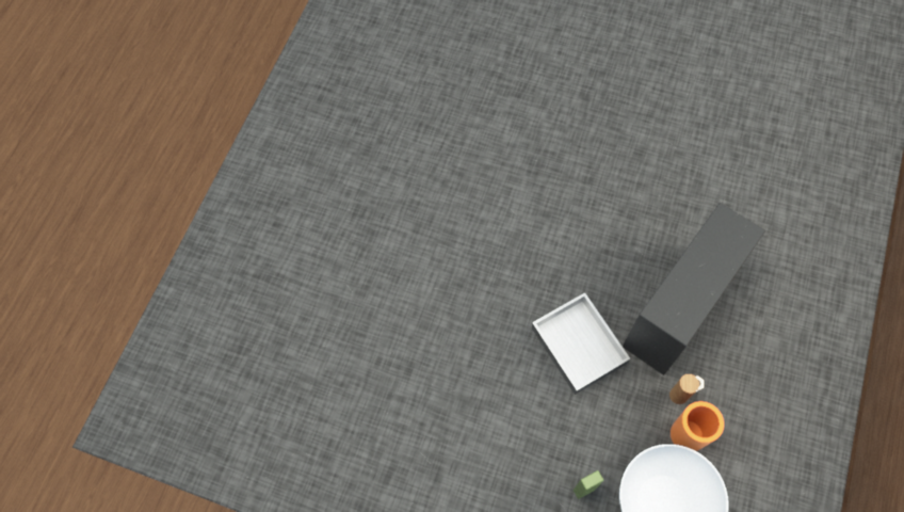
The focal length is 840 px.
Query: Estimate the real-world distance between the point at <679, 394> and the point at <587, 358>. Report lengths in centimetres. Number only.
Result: 12.1
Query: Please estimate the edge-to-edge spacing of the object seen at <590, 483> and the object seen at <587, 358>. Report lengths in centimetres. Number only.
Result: 10.6
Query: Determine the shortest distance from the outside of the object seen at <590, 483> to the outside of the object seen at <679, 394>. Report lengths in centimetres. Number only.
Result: 14.5
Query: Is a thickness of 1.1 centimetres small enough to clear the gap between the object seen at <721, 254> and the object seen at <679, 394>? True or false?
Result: true
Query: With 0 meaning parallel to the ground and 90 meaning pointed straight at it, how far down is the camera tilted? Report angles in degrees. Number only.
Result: 67
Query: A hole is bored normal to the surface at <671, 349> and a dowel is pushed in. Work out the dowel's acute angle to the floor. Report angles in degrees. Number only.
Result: 0
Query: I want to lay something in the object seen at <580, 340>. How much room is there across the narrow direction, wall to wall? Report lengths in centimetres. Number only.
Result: 7.3
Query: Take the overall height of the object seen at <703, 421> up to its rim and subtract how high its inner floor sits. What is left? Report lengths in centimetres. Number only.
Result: 7.1
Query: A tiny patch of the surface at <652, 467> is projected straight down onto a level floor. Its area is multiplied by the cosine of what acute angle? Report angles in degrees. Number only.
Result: 46
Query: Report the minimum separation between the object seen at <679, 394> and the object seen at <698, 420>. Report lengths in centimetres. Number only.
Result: 1.5
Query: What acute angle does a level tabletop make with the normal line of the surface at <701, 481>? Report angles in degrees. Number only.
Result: 36
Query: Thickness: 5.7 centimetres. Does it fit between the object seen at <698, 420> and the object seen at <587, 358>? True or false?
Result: true
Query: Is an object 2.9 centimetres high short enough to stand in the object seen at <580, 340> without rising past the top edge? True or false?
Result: false
